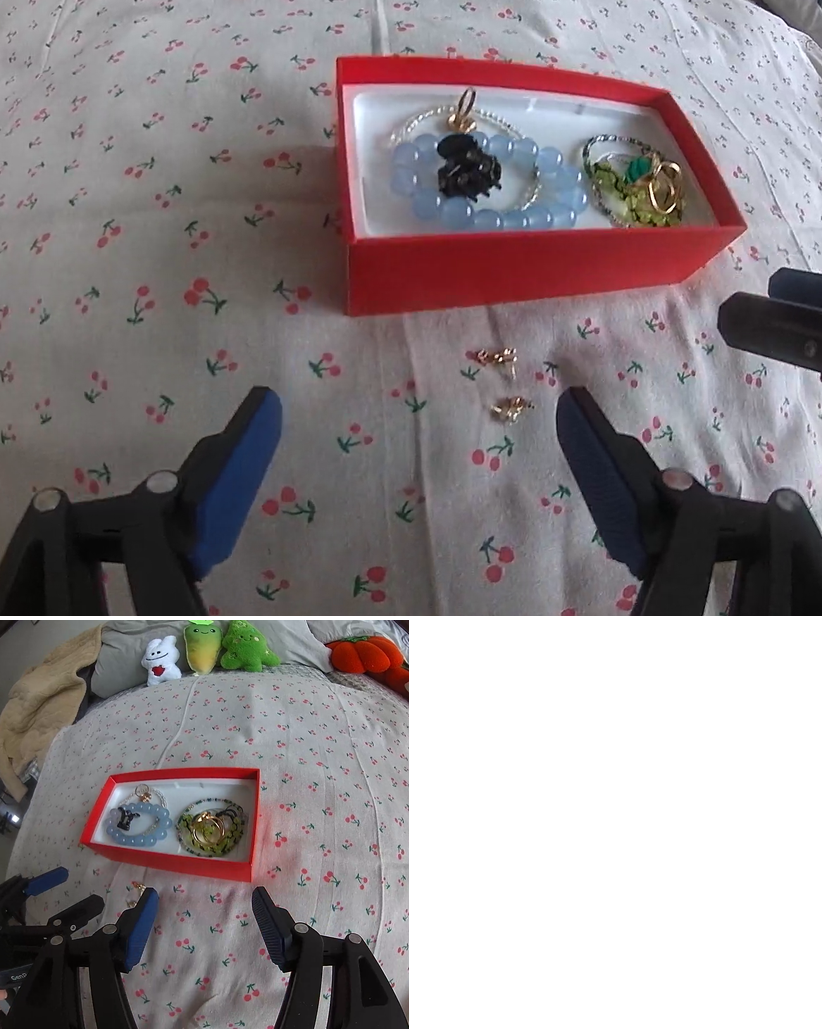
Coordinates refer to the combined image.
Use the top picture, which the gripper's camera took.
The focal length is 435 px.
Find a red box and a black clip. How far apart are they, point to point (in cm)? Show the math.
Red box: at (506, 269), depth ≈ 15.3 cm
Black clip: at (468, 170), depth ≈ 15.3 cm
Offset in the image plane ≈ 3.8 cm
Depth offset = 15.3 − 15.3 = 0.0 cm
Total distance = √(offset in the image plane² + depth offset²) = √(3.8² + 0.0²) = 3.8 cm
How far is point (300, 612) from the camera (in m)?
0.114
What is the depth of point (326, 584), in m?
0.121
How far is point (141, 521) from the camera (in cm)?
5.8
